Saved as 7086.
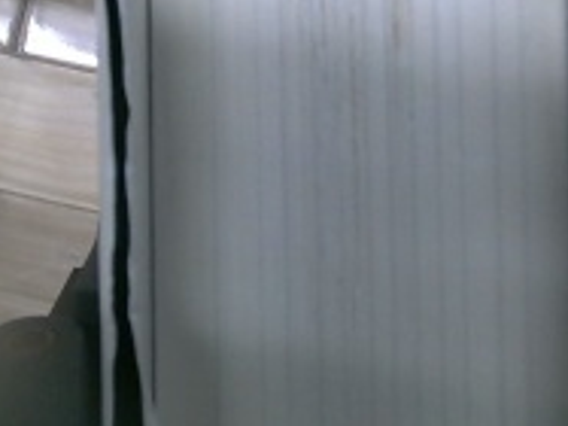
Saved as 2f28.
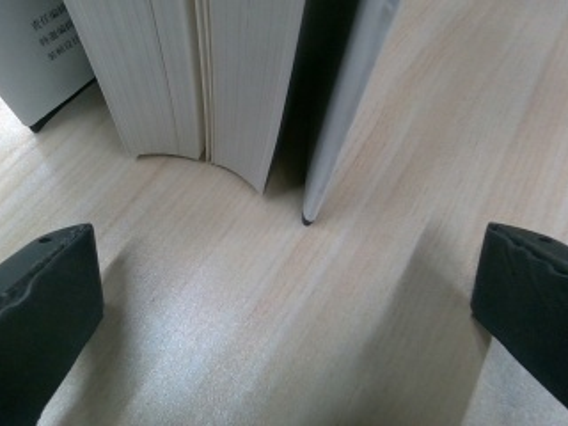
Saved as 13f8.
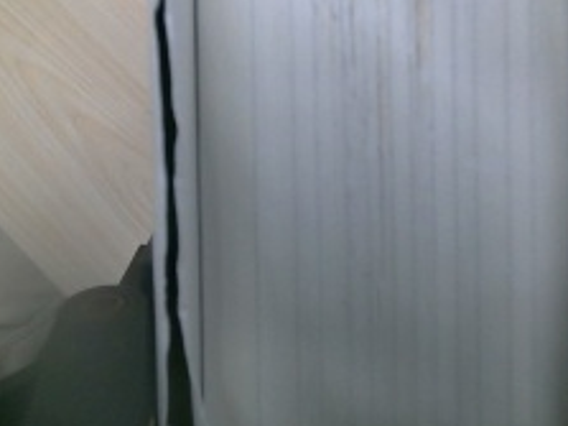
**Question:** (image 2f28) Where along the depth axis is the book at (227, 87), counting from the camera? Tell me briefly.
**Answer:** It's 8.7 cm away.

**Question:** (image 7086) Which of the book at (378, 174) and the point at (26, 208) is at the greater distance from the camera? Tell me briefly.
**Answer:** Farther: the point at (26, 208)

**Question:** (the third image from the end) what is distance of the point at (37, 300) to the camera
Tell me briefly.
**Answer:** Around 26.7 cm.

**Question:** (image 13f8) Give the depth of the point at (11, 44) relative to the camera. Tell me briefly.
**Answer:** I'd say 29.0 cm.

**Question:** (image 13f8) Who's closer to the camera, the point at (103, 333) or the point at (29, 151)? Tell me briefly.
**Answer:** I'd say the point at (103, 333).

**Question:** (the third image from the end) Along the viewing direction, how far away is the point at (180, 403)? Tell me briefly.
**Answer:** Estimated at 6.6 cm.

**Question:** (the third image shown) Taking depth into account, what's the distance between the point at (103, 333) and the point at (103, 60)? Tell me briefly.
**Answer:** ~24.4 cm

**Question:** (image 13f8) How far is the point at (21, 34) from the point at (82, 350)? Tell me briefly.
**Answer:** Looks like 27.3 cm.

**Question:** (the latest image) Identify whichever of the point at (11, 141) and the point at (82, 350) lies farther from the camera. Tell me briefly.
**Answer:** The point at (11, 141) is the farther one.

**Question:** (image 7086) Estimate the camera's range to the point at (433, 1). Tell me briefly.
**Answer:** The point at (433, 1) sits about 6.0 cm away.

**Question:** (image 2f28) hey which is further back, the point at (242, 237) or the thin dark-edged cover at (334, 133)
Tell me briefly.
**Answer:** My answer is the point at (242, 237).

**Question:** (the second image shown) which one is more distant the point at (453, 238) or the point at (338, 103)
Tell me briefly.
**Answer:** The point at (453, 238), I'd say.

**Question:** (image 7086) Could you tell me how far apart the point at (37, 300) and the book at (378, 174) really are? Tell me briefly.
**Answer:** Straight line: 23.6 cm.

